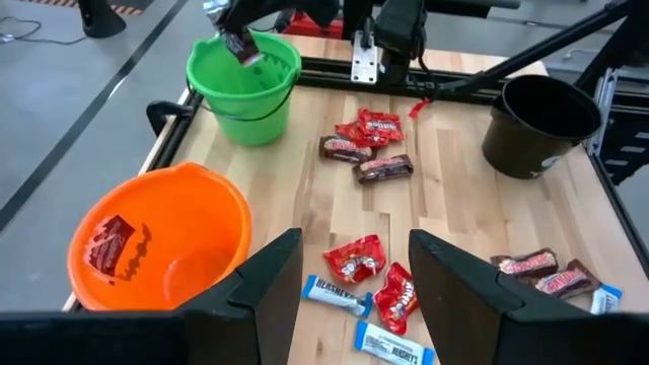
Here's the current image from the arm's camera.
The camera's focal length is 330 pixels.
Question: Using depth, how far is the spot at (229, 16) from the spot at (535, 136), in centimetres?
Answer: 43.0 centimetres

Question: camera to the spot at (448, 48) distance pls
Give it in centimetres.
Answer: 220.9 centimetres

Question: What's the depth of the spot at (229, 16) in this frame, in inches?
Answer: 13.1 inches

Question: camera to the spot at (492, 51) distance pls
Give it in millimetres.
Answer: 2226 millimetres

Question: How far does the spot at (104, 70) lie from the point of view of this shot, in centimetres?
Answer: 196.8 centimetres

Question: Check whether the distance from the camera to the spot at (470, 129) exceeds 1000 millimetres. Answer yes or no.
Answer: no

